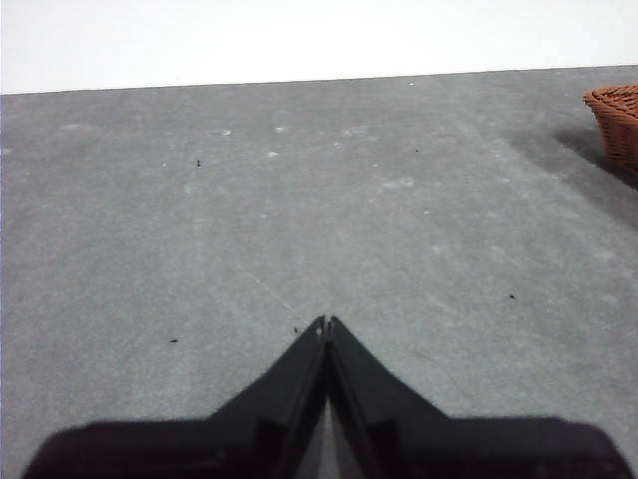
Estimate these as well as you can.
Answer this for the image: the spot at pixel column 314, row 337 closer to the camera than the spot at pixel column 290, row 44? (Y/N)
Y
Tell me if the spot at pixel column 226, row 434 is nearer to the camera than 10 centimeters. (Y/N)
Y
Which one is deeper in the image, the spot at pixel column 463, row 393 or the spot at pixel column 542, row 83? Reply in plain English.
That's the spot at pixel column 542, row 83.
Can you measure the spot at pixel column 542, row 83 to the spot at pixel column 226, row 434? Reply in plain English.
~76.8 centimeters
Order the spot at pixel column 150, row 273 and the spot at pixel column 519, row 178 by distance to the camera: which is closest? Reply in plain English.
The spot at pixel column 150, row 273 is closer.
